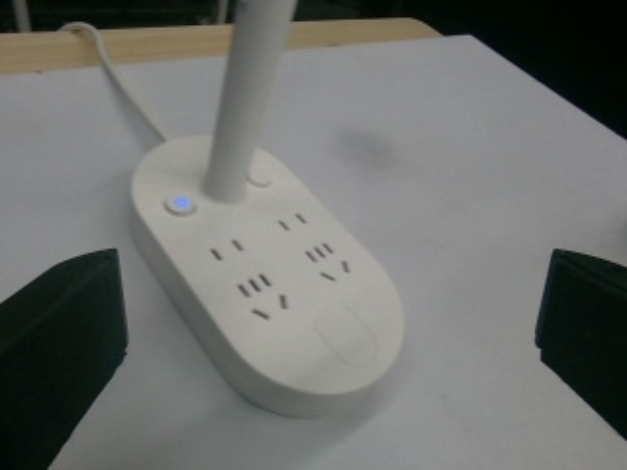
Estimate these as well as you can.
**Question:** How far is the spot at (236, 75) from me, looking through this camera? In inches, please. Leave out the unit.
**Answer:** 7.1

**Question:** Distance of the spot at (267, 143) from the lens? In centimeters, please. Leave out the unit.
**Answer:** 32.8

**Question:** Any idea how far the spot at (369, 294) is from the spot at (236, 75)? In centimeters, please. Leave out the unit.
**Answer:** 12.4

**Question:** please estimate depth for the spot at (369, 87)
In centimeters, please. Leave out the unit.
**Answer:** 43.9

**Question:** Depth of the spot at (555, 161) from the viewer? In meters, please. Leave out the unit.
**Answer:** 0.455

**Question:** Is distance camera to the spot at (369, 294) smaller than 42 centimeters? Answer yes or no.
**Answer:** yes

